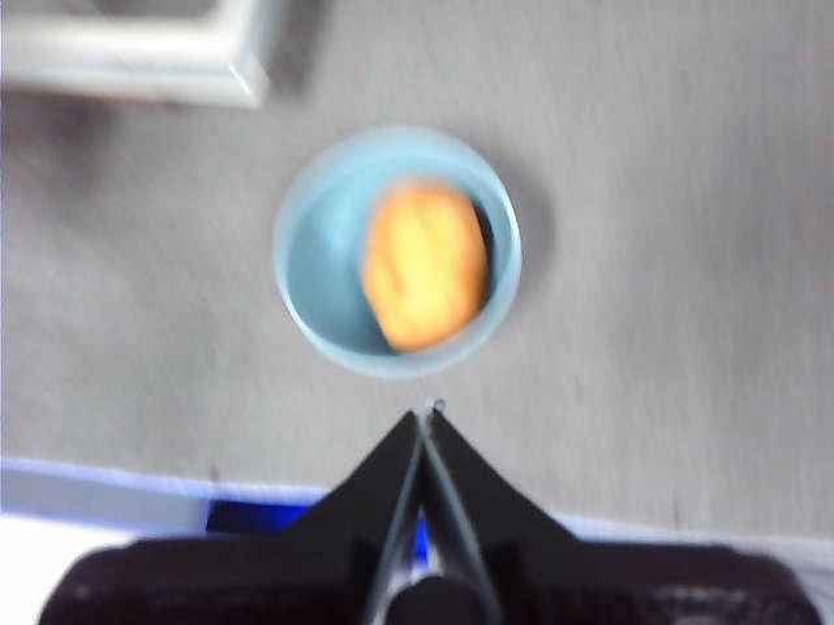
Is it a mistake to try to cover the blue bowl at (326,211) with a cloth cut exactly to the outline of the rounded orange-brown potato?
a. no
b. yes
b
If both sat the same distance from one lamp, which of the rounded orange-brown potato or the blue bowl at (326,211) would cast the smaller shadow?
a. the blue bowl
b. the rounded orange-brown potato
b
